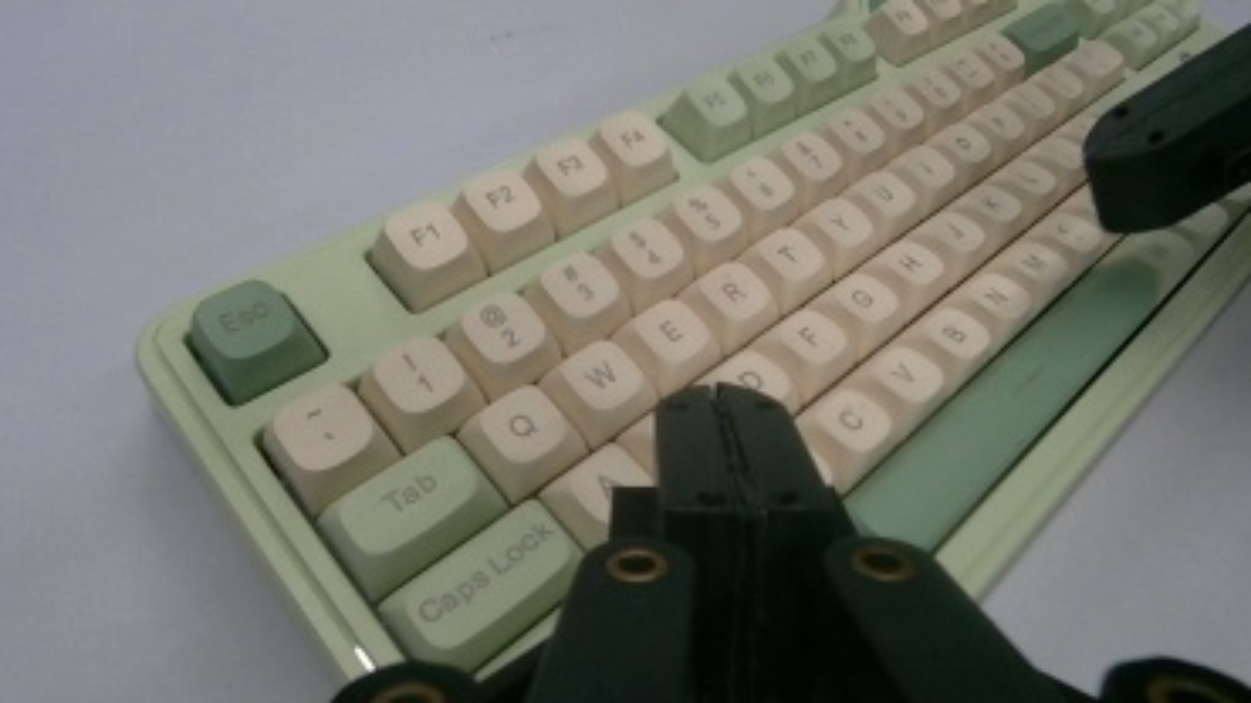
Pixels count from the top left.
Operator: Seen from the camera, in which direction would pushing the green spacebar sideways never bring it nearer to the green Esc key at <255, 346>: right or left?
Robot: right
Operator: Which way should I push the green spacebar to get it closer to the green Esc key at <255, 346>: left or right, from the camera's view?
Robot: left
